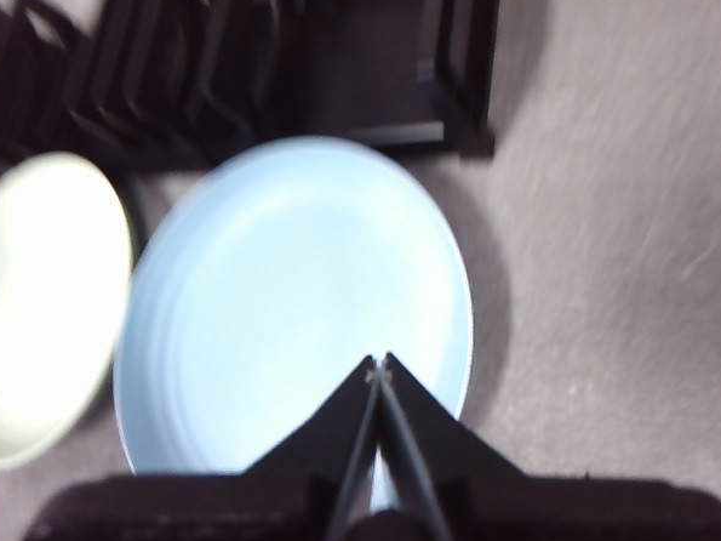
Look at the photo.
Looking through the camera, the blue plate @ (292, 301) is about thirty centimetres away.
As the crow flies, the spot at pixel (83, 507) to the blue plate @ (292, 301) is twenty-four centimetres.
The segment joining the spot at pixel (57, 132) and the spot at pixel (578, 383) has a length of thirty-eight centimetres.
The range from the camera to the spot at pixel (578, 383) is twenty-two centimetres.
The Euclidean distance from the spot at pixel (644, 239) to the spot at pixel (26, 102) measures thirty-nine centimetres.
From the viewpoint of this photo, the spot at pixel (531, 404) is twenty-three centimetres away.
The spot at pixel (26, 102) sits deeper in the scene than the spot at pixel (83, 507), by thirty-two centimetres.
